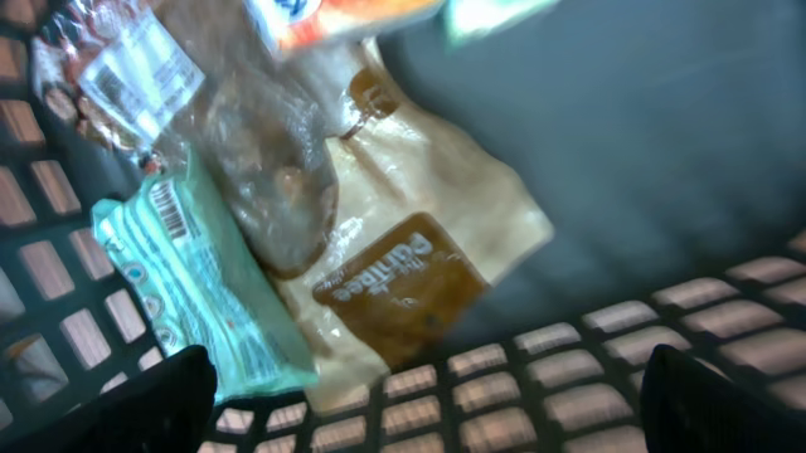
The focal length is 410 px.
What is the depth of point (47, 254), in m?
0.178
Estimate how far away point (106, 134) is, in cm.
19.2
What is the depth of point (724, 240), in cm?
20.8
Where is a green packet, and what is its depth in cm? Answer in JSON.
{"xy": [166, 233], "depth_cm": 18.6}
